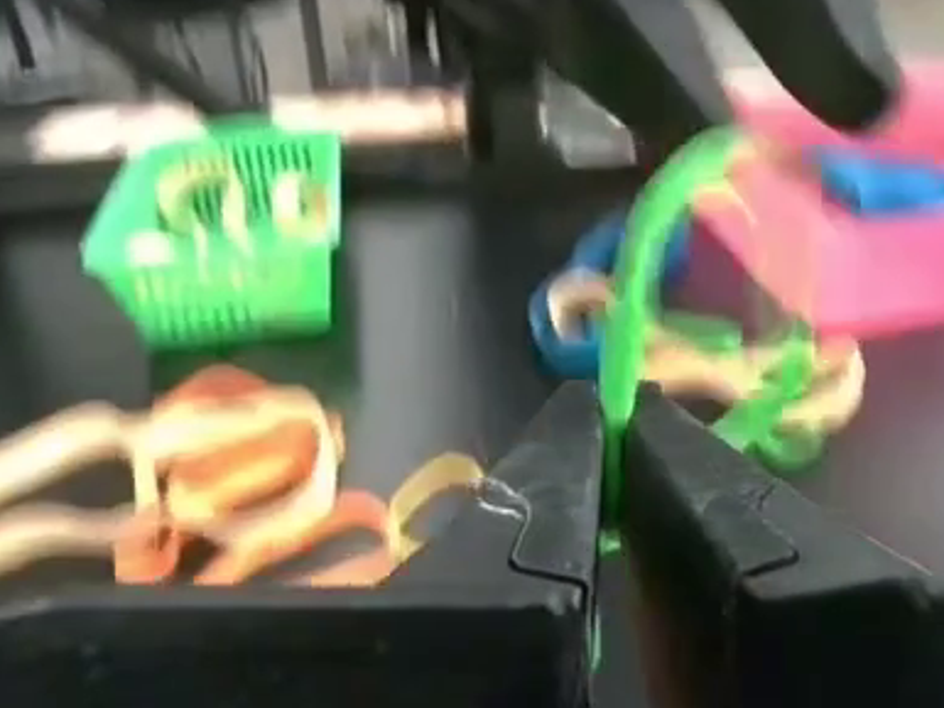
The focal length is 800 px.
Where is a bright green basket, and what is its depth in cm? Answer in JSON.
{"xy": [216, 280], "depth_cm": 37.2}
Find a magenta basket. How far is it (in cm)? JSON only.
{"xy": [876, 278], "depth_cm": 37.9}
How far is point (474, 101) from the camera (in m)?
0.54
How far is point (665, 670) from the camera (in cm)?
7.8
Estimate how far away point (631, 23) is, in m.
0.10
